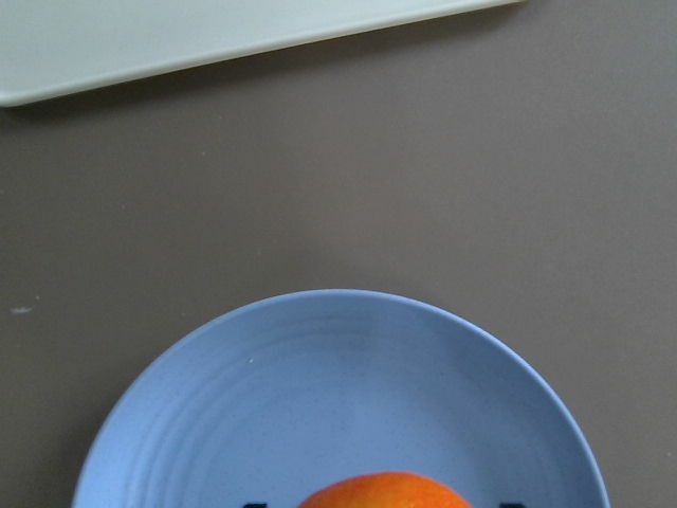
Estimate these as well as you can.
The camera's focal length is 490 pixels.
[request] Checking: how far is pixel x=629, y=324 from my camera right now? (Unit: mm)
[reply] It's about 233 millimeters away.
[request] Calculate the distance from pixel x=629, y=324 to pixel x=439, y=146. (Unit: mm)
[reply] 124 millimeters or so.
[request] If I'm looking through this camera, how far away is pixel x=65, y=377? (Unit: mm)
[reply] 232 millimeters or so.
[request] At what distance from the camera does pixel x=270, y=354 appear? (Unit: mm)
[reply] That's 219 millimeters.
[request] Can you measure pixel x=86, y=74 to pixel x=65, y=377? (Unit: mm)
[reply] roughly 143 millimeters
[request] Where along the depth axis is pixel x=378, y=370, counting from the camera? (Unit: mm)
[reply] Its depth is about 223 millimeters.
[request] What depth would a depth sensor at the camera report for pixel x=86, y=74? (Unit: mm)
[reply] The depth is 229 millimeters.
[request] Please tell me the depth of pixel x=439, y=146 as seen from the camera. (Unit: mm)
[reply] Its depth is about 235 millimeters.
